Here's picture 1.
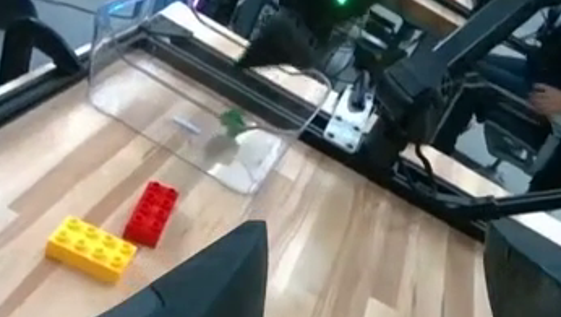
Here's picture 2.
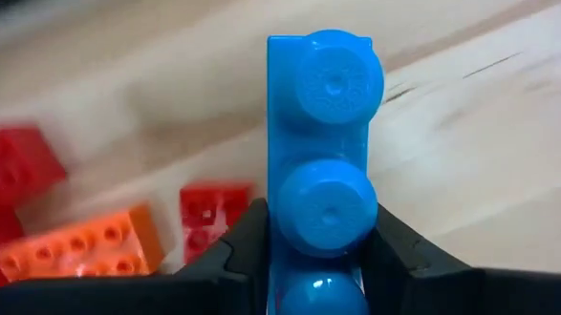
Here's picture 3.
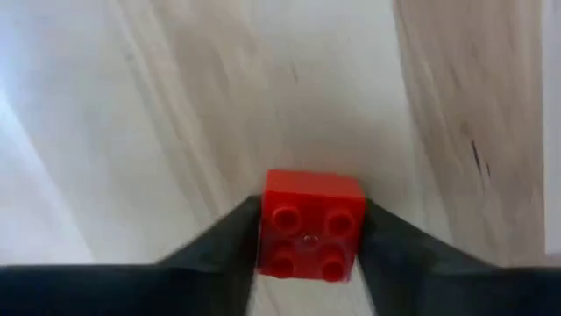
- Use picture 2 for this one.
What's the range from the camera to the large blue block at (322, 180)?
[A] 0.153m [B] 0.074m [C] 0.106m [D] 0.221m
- [B] 0.074m
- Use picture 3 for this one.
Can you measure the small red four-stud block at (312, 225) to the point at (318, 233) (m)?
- 0.003m.
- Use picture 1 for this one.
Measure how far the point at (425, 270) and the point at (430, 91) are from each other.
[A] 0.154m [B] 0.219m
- [B] 0.219m
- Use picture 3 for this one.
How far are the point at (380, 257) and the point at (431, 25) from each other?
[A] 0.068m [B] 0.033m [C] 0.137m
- [A] 0.068m
